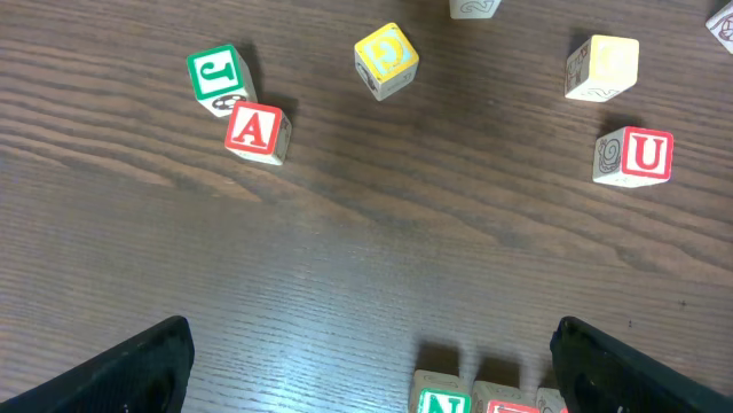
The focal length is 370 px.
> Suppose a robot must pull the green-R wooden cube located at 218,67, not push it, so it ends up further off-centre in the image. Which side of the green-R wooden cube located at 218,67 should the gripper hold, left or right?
Left.
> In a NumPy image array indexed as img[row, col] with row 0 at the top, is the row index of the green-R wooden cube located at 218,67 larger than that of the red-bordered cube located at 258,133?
No.
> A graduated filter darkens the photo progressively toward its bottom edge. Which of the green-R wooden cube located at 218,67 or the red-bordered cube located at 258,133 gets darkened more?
The red-bordered cube.
